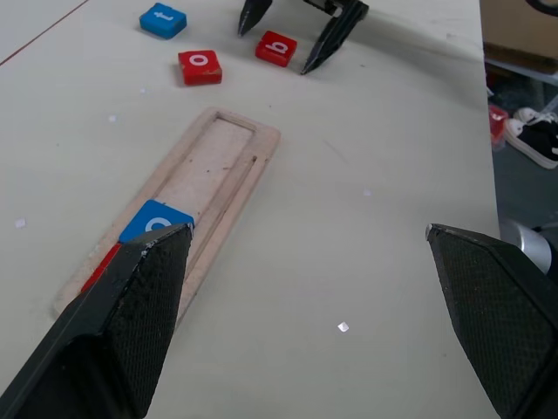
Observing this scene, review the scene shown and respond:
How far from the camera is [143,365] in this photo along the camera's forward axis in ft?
0.223

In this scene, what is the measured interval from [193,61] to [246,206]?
0.136 metres

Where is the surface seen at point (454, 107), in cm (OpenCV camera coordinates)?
(15.4, -9.1, 29.9)

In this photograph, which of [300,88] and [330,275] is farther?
[300,88]

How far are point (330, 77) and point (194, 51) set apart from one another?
4.57 inches

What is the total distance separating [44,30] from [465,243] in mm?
349

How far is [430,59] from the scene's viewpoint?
336 millimetres

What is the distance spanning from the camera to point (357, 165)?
0.245 meters

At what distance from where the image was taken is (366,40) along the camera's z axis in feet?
1.086

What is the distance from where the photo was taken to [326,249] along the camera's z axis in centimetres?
20.8

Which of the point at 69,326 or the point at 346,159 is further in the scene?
the point at 346,159

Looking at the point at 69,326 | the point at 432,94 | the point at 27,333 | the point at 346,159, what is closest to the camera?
the point at 69,326

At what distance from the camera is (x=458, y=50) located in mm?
359

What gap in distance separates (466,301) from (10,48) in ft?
1.133

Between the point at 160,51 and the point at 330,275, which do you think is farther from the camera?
the point at 160,51

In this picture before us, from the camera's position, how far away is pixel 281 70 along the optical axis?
0.295m

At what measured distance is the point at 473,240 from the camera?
80mm

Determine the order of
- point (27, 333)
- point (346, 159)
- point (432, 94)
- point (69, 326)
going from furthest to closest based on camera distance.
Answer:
point (432, 94)
point (346, 159)
point (27, 333)
point (69, 326)

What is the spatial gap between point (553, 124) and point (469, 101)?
1291 millimetres

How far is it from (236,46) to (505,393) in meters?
0.311

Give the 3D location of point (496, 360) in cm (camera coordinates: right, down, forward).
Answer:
(4.5, 3.1, 7.0)

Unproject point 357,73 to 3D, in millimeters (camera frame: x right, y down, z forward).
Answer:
(69, -122, 301)

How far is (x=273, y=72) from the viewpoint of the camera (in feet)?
0.959
